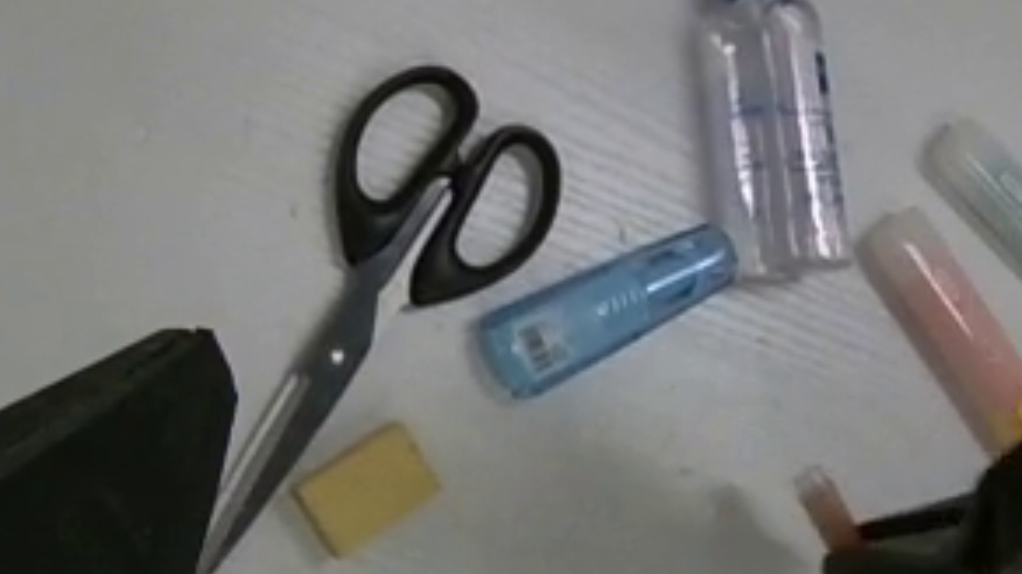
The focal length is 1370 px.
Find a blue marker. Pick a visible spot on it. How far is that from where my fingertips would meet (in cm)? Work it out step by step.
Where the fingertips would meet: at (634, 358), depth: about 14.9 cm
Blue marker: at (558, 330), depth: about 38.6 cm
Ahead = object depth - fingertip depth = 38.6 - 14.9 = 23.7 cm
Right of the fingertips: about -3.1 cm
Down from the fingertips: about 1.8 cm
Total distance = sqrt(ahead^2 + right^2 + down^2) = sqrt(23.7^2 + (-3.1)^2 + 1.8^2) = 24.0 cm
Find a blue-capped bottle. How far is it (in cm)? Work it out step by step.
Pixel: (775, 173)
Edges: (708, 84), (823, 69)
Apparent span = sqrt((823 - 708)^2 + (84 - 69)^2) = 116 px
True span: about 3.6 cm
Distance from the camera = focal length * true span / apparent span = 1370 * 3.6 / 116 = 42.5 cm
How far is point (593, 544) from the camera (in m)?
0.393
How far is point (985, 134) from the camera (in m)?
0.479
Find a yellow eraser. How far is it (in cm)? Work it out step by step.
Pixel: (372, 484)
Edges: (313, 526), (418, 456)
Apparent span = sqrt((418 - 313)^2 + (526 - 456)^2) = 126 px
True span: about 3.2 cm
Distance from the camera = focal length * true span / apparent span = 1370 * 3.2 / 126 = 34.8 cm
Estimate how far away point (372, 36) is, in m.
0.388
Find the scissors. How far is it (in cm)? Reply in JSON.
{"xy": [379, 225], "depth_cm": 37.6}
